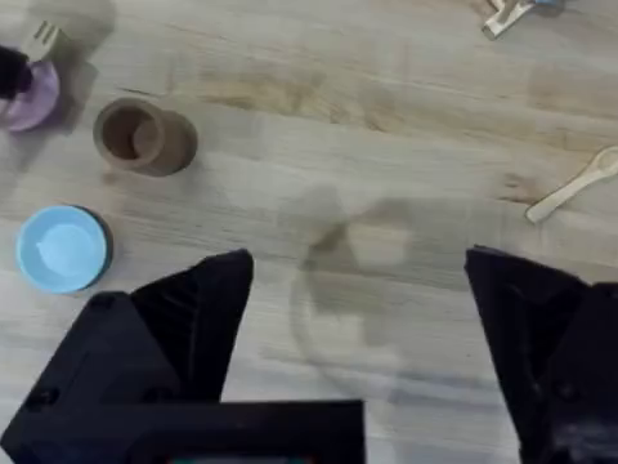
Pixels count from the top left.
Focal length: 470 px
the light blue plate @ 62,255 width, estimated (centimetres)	8.1
